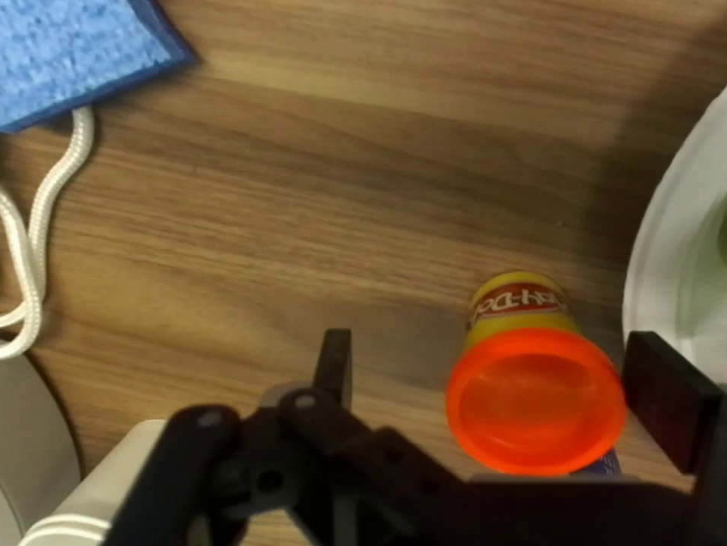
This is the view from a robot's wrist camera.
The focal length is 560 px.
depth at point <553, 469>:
165mm
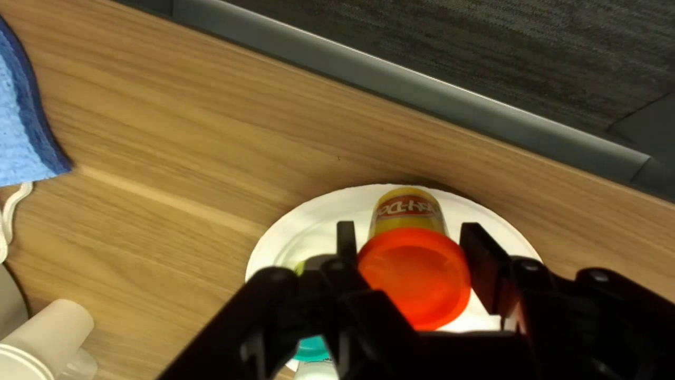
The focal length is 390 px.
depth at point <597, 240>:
247mm
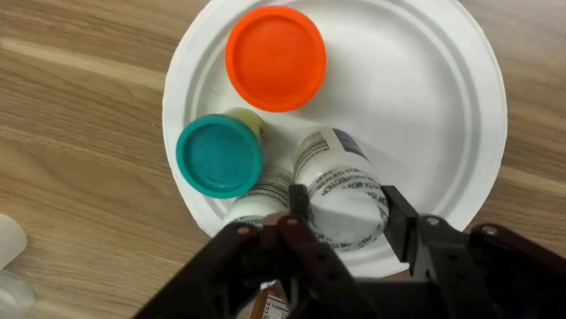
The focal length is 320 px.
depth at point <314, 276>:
88mm
